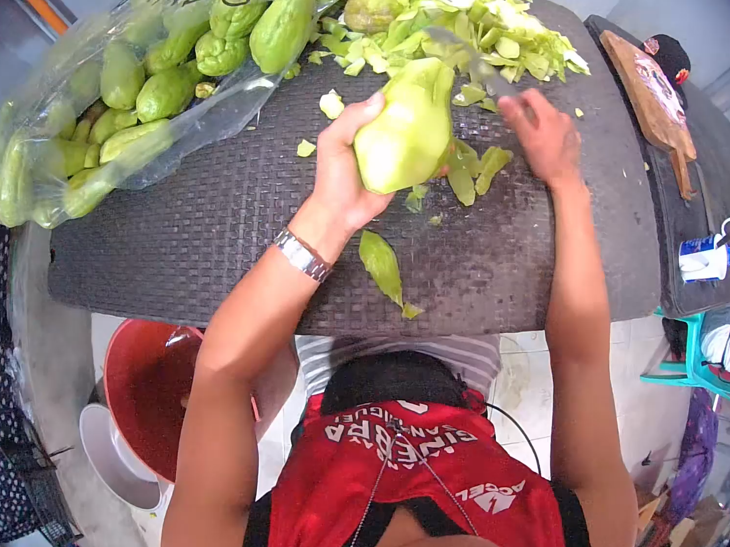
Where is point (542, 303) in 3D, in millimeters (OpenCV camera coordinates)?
(234, 41, 347)

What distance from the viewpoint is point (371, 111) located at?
217 mm

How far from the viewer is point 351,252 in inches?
13.99

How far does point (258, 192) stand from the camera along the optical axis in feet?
1.207

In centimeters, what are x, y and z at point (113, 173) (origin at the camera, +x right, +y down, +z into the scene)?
(-35.9, -14.1, 29.9)

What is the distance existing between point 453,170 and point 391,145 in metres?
0.166

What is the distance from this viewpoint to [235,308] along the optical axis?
11.16 inches

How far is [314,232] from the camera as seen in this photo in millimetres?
281

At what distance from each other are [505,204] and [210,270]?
39.5 cm

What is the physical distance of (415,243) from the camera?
356mm

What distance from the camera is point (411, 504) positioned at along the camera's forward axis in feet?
0.590

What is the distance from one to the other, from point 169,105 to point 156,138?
55mm

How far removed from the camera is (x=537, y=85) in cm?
36.5

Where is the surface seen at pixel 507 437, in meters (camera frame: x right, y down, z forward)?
(0.561, 0.649, 0.959)

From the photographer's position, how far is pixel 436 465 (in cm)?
23.2
